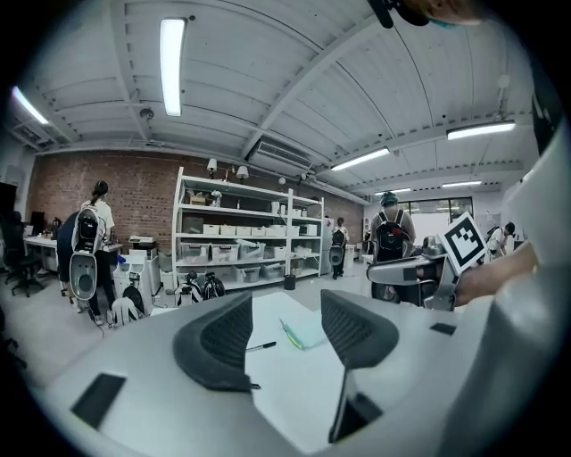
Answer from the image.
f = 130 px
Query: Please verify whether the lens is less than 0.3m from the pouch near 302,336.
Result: No.
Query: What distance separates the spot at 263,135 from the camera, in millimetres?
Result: 2125mm.
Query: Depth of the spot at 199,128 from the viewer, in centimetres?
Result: 183.6cm.
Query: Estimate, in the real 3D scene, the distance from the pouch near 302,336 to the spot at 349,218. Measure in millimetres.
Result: 5153mm.
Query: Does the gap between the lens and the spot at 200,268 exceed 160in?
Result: No.
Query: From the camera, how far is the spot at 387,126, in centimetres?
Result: 155.4cm.
